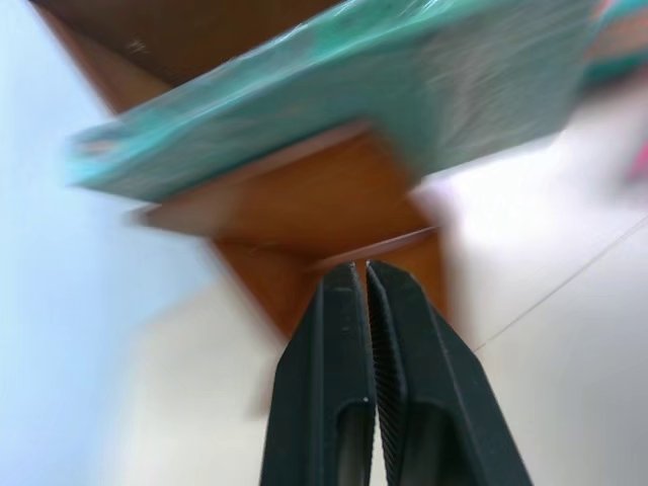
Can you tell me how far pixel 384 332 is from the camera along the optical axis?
0.071 metres

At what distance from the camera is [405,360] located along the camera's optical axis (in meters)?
0.063

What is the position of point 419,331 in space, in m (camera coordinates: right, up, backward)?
(0.016, -0.015, -0.068)

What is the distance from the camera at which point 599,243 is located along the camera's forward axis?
295mm

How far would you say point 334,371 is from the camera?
0.199ft

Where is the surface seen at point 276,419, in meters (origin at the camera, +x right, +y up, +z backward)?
(-0.007, -0.026, -0.059)

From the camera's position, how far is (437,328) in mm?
69

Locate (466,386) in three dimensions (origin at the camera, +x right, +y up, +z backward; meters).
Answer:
(0.022, -0.022, -0.061)

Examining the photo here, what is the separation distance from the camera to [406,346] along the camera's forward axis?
0.065 metres

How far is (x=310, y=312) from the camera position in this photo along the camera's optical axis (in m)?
0.072

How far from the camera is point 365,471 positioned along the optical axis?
2.42 inches

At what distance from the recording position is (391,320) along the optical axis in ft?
0.229
